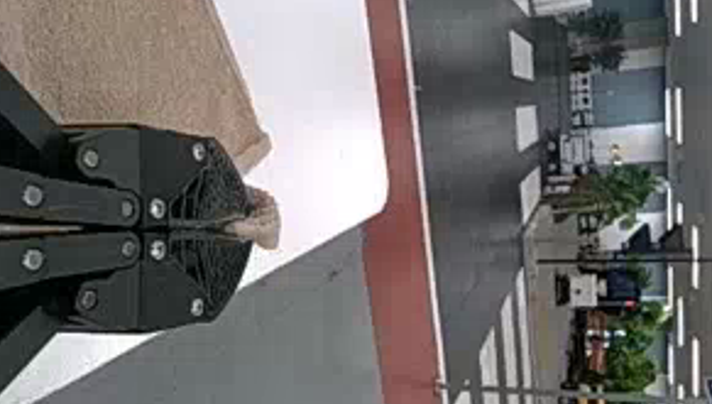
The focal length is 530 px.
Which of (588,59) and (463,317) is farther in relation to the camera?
(588,59)

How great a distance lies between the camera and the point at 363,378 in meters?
2.39

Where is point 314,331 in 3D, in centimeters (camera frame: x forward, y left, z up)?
(203.4, 15.1, -49.3)

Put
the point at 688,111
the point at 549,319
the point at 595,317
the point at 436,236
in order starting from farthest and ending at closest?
the point at 595,317
the point at 688,111
the point at 549,319
the point at 436,236

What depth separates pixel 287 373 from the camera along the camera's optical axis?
187.0 cm

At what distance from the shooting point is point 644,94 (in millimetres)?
13697

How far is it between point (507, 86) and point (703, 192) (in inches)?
200.86

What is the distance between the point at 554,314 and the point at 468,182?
201.79 inches

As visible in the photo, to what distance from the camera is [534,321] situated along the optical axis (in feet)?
22.44

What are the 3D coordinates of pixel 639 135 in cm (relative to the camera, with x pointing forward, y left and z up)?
(1391.7, -788.5, 185.8)

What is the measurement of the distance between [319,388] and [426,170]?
1.69 m

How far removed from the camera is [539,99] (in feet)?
28.06

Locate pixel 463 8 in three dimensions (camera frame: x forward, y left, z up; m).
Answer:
(4.386, -0.901, 1.601)

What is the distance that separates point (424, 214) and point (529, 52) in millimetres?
5581

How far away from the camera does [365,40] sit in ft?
2.03

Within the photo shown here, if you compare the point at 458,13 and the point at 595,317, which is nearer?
the point at 458,13

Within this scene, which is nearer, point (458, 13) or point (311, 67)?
point (311, 67)

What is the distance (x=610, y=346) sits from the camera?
35.675 feet

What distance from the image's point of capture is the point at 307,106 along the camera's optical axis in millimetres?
511

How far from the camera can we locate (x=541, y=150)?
855.9cm

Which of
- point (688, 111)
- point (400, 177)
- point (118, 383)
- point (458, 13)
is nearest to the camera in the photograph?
point (118, 383)

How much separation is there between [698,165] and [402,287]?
869.8 centimetres

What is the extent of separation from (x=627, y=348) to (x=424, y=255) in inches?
402.54
